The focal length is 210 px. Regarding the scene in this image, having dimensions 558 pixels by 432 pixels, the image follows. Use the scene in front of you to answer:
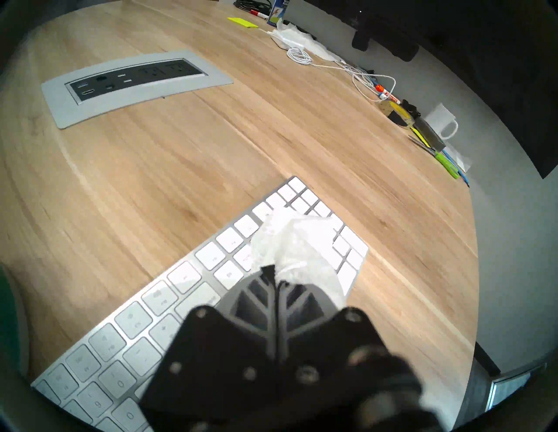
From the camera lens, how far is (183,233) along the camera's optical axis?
15.6 centimetres

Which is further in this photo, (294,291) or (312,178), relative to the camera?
(312,178)

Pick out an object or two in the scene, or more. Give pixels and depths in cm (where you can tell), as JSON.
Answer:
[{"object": "white keyboard", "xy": [126, 332], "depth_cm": 10.2}, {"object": "grey power outlet panel", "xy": [135, 84], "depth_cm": 22.6}, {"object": "white disinfecting wipe", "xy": [299, 244]}, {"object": "mug", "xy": [442, 124], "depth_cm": 63.6}]

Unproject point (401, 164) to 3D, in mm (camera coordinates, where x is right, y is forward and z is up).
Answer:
(241, 395, 98)

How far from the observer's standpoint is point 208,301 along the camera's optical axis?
0.426 feet

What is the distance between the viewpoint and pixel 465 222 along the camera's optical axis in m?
0.391

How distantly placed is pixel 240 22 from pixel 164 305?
779 millimetres

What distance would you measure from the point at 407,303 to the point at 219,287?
0.192 meters

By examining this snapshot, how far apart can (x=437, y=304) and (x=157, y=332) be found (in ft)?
0.931

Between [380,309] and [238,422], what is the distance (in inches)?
7.43

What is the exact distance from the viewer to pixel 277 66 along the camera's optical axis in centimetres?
43.3

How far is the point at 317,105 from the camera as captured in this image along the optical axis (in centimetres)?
38.8

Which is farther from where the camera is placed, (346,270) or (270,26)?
(270,26)

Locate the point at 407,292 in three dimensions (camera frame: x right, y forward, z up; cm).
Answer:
(14.0, 21.3, -8.5)

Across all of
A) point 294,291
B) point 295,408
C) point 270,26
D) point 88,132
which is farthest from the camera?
point 270,26

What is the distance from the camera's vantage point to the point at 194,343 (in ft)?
0.203

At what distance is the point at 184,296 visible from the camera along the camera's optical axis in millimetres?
126

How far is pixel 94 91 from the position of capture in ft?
0.639
